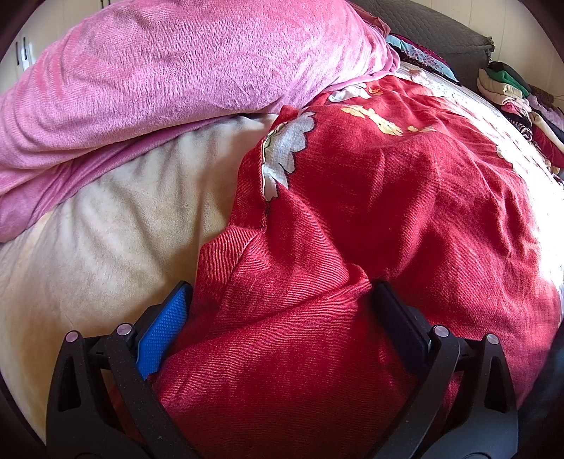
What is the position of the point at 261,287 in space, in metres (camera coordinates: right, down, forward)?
(-0.008, 0.024, 0.083)

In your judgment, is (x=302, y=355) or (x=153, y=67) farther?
(x=153, y=67)

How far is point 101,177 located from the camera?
0.511 feet

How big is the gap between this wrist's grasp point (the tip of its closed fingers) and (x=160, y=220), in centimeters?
9.1

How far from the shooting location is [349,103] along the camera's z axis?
22.6 cm

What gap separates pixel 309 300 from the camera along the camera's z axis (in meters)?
0.082

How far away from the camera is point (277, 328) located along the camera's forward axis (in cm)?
7.4

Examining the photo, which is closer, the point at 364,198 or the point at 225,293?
the point at 225,293

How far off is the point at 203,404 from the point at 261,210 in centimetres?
9.3

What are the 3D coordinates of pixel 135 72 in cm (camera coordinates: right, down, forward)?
(-9.5, -9.9, 9.0)

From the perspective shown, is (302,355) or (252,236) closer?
(302,355)

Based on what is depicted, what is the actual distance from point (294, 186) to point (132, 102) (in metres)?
0.125

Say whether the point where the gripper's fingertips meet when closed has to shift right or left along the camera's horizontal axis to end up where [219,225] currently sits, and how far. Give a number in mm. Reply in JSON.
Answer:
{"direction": "left", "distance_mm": 37}

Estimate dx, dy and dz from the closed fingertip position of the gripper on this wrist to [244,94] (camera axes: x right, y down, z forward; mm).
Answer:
(-31, -145, 26)

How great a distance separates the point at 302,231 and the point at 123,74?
0.151 meters

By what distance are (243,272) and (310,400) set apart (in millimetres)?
57

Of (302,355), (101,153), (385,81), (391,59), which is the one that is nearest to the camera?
(302,355)

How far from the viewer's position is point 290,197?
0.363 feet

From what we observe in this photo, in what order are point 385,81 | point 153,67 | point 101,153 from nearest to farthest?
1. point 153,67
2. point 101,153
3. point 385,81

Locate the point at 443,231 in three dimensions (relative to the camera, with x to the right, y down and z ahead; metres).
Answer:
(0.091, 0.003, 0.098)

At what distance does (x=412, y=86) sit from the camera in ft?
1.153

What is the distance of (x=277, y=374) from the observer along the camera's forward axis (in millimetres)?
65

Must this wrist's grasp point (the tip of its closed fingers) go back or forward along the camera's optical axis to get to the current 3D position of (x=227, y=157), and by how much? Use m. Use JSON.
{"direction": "forward", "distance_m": 0.034}

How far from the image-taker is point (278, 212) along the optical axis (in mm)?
110

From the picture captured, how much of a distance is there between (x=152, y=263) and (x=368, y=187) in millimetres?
135

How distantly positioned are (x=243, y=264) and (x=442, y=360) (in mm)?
85

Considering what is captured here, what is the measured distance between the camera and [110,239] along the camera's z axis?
0.394 feet
